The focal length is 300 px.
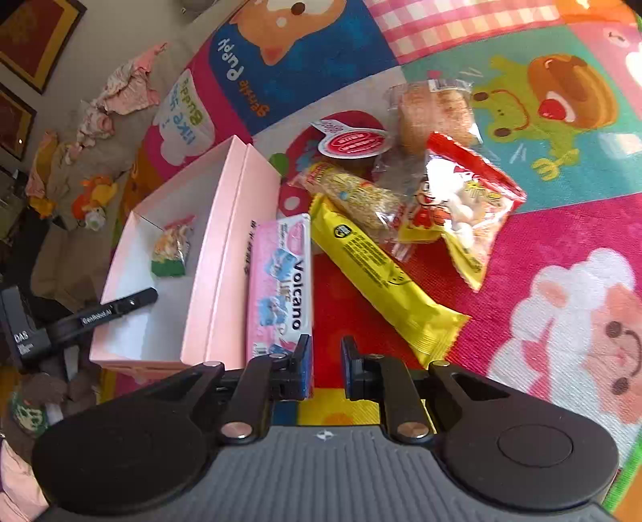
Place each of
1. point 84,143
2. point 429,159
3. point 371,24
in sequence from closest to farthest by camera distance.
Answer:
1. point 429,159
2. point 371,24
3. point 84,143

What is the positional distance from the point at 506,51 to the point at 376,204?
20.9 centimetres

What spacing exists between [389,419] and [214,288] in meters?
0.149

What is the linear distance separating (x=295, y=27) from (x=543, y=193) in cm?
28.2

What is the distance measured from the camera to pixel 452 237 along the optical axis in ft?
0.468

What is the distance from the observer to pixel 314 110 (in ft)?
0.963

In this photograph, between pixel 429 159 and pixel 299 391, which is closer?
pixel 299 391

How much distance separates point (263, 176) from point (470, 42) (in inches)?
9.66

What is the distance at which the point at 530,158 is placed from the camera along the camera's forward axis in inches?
6.31

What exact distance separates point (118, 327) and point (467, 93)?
0.401m

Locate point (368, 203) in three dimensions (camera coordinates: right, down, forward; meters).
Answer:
(0.028, -0.043, 0.186)

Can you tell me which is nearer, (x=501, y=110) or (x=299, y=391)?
(x=299, y=391)

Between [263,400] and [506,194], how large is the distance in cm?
16.5

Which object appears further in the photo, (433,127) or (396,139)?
(396,139)

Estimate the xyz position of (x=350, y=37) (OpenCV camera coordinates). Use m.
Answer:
(0.025, -0.235, 0.233)

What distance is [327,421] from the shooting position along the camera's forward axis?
165 mm

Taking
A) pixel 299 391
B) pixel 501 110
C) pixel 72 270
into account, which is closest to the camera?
pixel 299 391

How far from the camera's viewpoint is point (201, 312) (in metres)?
0.166

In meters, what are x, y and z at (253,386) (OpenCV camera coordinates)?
(-0.020, 0.031, 0.075)

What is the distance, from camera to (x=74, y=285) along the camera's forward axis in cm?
111.2

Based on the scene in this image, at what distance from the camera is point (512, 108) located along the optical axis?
177 millimetres

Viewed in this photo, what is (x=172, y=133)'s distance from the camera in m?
0.368

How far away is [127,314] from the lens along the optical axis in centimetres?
27.3
